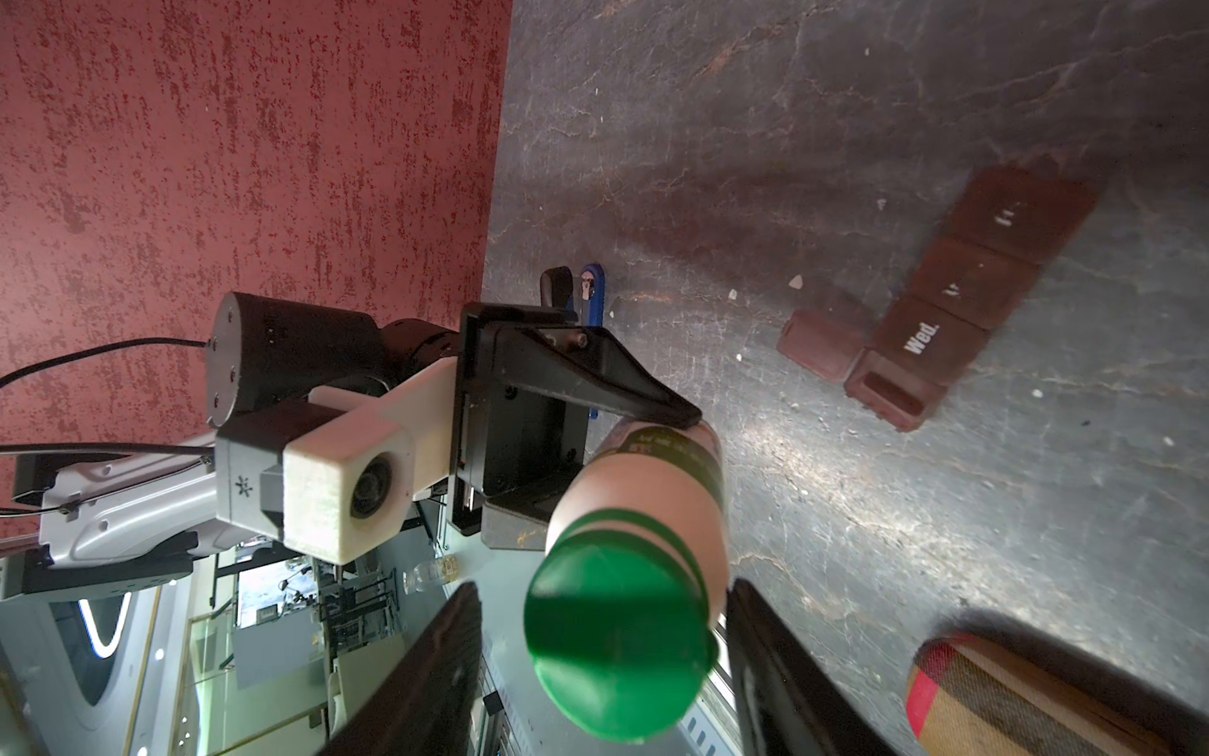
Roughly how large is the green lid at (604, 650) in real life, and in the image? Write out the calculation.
Physical size ≈ 3.7 cm
Opposite edges: (560, 709), (672, 559)
Apparent size = sqrt((672 - 560)^2 + (709 - 559)^2) = 187 px
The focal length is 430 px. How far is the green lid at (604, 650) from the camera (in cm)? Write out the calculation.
Depth = focal length * physical size / apparent size = 430 * 3.7 / 187 = 8.5 cm
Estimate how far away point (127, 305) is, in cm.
51.5
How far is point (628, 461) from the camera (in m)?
0.12
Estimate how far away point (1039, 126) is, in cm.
18.5
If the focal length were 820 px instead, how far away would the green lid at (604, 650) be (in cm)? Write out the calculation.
Depth = focal length * physical size / apparent size = 820 * 3.7 / 187 = 16.2 cm
